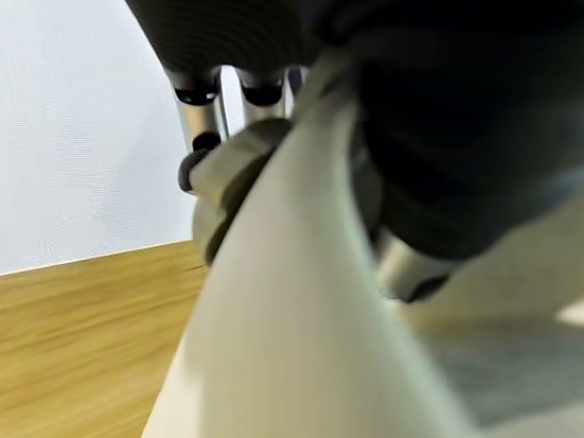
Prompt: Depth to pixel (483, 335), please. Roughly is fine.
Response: 0.10m

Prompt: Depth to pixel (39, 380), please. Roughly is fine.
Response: 0.11m

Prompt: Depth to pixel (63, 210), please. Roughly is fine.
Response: 0.14m

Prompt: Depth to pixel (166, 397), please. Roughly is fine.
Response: 0.08m

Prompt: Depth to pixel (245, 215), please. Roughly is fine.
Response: 0.07m

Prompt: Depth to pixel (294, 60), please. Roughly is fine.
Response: 0.06m

